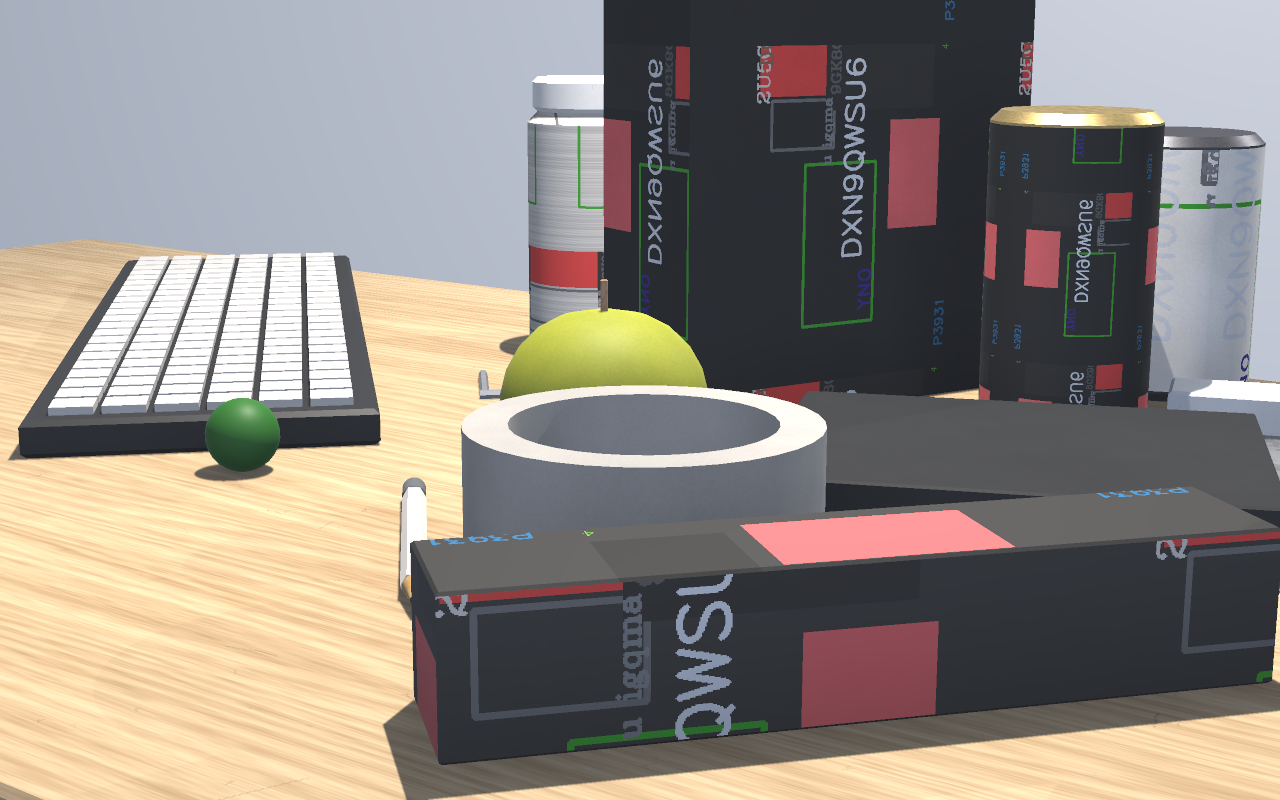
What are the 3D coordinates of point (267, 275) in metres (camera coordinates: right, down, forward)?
(-0.207, -0.069, 1.025)

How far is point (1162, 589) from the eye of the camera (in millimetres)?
439

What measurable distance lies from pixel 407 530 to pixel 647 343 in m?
0.098

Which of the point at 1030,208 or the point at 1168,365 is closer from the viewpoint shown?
the point at 1030,208

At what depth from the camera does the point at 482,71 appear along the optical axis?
141.74 inches

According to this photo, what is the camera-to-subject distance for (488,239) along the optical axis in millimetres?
3668

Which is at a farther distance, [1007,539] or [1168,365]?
[1168,365]

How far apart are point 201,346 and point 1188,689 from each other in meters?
0.486

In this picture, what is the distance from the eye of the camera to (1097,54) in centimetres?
325.8

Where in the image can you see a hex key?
[485, 387]

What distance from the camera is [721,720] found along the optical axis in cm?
41.7

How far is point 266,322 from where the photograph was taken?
85.8cm

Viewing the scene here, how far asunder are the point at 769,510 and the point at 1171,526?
0.101 metres

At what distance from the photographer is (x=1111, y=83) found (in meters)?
3.261

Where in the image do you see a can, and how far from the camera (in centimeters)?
(1070, 254), 69.4 centimeters

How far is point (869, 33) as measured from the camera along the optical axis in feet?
2.393

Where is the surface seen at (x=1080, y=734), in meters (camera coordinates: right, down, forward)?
(0.101, 0.076, 0.421)

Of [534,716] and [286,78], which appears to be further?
[286,78]

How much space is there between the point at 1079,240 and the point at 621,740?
354 millimetres
